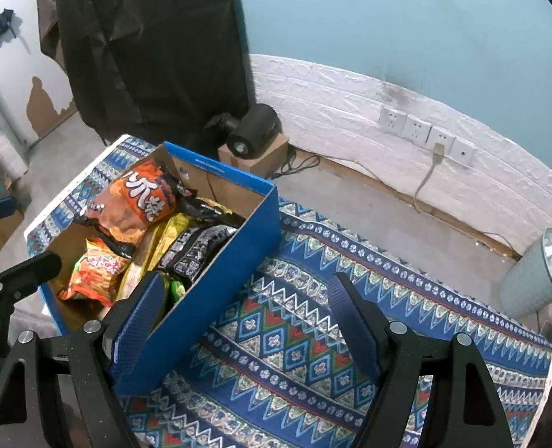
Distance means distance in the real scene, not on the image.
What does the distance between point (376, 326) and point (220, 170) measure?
0.30 metres

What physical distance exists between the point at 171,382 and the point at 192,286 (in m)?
0.15

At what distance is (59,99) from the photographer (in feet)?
4.87

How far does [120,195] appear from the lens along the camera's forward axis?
0.28 metres

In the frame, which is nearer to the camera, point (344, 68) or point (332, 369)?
point (332, 369)

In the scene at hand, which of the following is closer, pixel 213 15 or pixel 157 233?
pixel 157 233

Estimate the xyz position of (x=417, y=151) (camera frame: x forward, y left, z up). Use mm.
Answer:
(719, -473, 228)

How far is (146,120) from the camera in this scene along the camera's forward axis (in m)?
0.61

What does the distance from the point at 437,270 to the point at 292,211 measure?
0.64m

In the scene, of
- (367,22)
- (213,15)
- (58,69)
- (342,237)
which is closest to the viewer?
(342,237)

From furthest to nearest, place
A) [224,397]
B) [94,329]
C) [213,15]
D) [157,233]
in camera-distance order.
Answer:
[213,15], [157,233], [224,397], [94,329]

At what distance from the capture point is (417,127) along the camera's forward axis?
659 millimetres

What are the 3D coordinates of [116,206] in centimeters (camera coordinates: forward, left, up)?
(27.5, 20.0, 2.0)

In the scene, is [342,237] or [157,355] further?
[342,237]

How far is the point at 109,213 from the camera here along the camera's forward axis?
268 mm

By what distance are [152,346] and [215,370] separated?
0.09 m

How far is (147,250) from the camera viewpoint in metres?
0.31

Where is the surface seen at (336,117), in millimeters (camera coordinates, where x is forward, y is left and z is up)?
(810, -220, 366)

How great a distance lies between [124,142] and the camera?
0.55m

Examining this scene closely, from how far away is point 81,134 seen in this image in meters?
1.39

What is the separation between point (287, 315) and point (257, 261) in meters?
0.09

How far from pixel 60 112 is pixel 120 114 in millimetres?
1982

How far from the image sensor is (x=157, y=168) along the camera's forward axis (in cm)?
34.4
